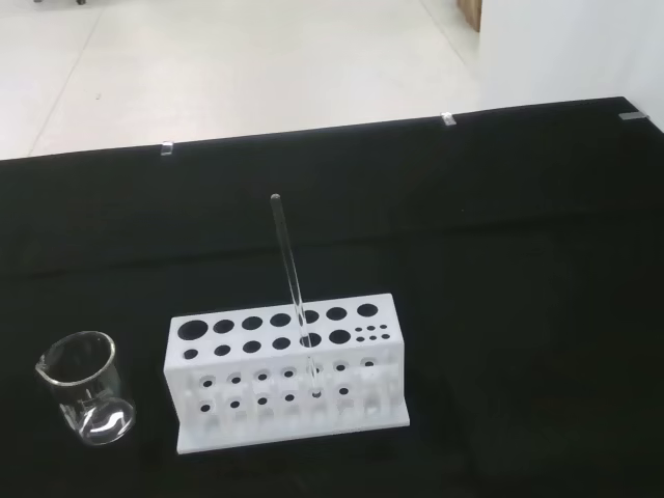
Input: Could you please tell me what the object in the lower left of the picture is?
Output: It is a clear, empty glass beaker.
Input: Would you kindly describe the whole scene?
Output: A table covered with a black cloth holds some laboratory items, including a clear glass beaker and a white rack with a thin glass rod standing in it. Clear clips are fixed along the far edge of the cloth. Beyond the table, a pale floor and a white surface can be seen.
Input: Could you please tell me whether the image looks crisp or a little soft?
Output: The image looks a little soft, with fine details slightly blurred.
Input: Does the surface at (195, 359) appear deeper in the image than the surface at (109, 81)?
Output: No
Input: How much extra depth does the surface at (479, 228) have over the rack at (285, 375)? Roughly is fine. Write numbers in words.
Output: Twenty-six centimetres
